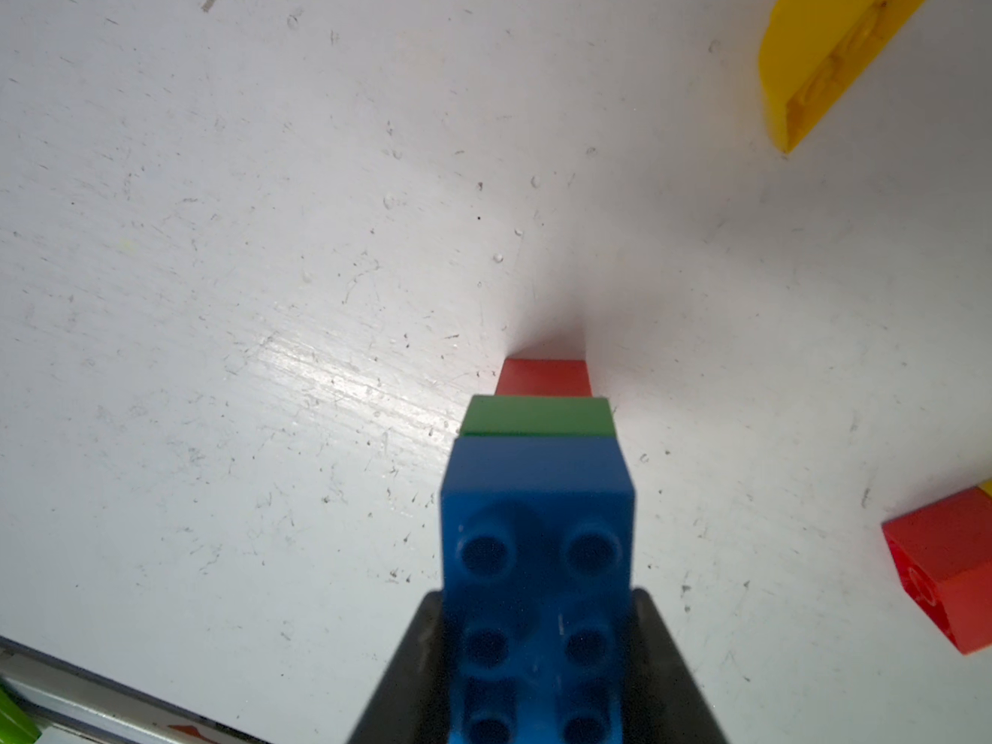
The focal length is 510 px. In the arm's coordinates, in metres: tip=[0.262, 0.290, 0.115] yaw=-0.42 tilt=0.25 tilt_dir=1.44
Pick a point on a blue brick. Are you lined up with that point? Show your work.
Blue brick: at (538, 506)
Going straight down, the gripper lands at: (539, 617)
Gap right in the picture ≈ 0.000 m
Gap up in the picture ≈ 0.027 m
Picture right, in the arm's axes = (cos(yaw), sin(yaw)) = (cos(-0.42), sin(-0.42)) = (0.913, -0.408)
Picture up, in the arm's axes = (-sin(yaw), cos(yaw)) = (0.408, 0.913)
Move = gap right × picture right + gap up × picture up = 0.000 × (0.913, -0.408) + 0.027 × (0.408, 0.913) = (0.011, 0.025) m
Goal = tip + move = (0.262, 0.290) + (0.011, 0.025) = (0.273, 0.315) m
Length of the move = √(0.011² + 0.025²) = 0.027 m
Lined up (within 0.02 m)? 0.027 ≥ 0.02, so no
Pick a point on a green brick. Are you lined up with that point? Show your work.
Green brick: at (538, 416)
Going straight down, the gripper lands at: (539, 617)
Gap right in the picture ≈ -0.002 m
Gap up in the picture ≈ 0.030 m
Picture right, in the arm's axes = (cos(yaw), sin(yaw)) = (cos(-0.42), sin(-0.42)) = (0.913, -0.408)
Picture up, in the arm's axes = (-sin(yaw), cos(yaw)) = (0.408, 0.913)
Move = gap right × picture right + gap up × picture up = -0.002 × (0.913, -0.408) + 0.030 × (0.408, 0.913) = (0.010, 0.028) m
Goal = tip + move = (0.262, 0.290) + (0.010, 0.028) = (0.272, 0.318) m
Length of the move = √(0.010² + 0.028²) = 0.030 m
Lined up (within 0.02 m)? 0.030 ≥ 0.02, so no
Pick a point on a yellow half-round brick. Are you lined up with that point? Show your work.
Yellow half-round brick: at (857, 24)
Going straight down, the gripper lands at: (539, 617)
Gap right in the picture ≈ 0.080 m
Gap up in the picture ≈ 0.116 m
Picture right, in the arm's axes = (cos(yaw), sin(yaw)) = (cos(-0.42), sin(-0.42)) = (0.913, -0.408)
Picture up, in the arm's axes = (-sin(yaw), cos(yaw)) = (0.408, 0.913)
Move = gap right × picture right + gap up × picture up = 0.080 × (0.913, -0.408) + 0.116 × (0.408, 0.913) = (0.120, 0.073) m
Goal = tip + move = (0.262, 0.290) + (0.120, 0.073) = (0.382, 0.363) m
Length of the move = √(0.120² + 0.073²) = 0.140 m
Lined up (within 0.02 m)? 0.140 ≥ 0.02, so no
